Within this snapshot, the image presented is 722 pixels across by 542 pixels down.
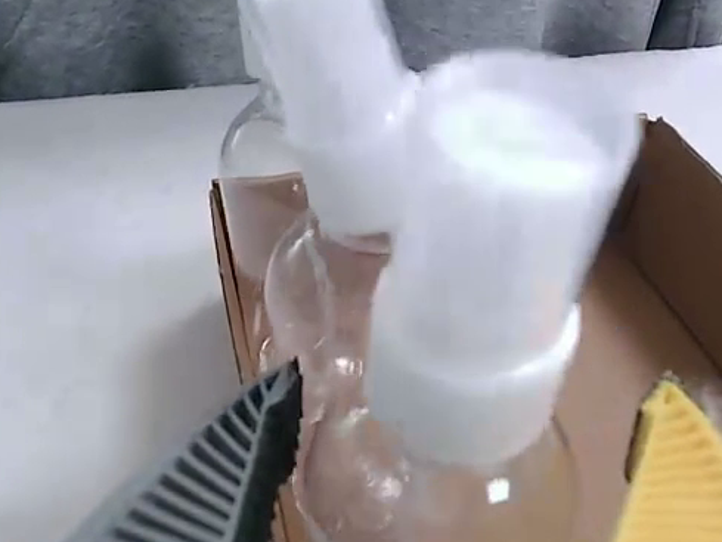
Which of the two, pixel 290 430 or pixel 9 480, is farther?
pixel 9 480

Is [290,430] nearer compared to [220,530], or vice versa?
[220,530]

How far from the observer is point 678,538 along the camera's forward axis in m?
0.093

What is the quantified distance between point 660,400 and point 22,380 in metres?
0.241

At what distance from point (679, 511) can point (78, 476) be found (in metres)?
0.204

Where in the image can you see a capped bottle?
(430, 516)

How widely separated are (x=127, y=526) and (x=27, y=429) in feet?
0.631

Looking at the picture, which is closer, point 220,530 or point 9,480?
point 220,530

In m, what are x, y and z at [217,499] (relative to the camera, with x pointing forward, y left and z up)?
(0.092, 0.020, -0.032)

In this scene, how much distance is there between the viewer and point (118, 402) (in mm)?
259

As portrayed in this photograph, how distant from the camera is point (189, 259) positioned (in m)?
0.331

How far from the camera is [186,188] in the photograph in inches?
14.71

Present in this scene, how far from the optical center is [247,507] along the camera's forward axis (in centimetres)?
9.5

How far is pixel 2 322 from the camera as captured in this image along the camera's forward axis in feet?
0.971

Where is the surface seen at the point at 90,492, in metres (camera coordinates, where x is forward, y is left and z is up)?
(0.230, 0.094, -0.077)

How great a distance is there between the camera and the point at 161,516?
88mm

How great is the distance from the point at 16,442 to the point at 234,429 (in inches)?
6.89

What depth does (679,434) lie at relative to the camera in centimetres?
11.6
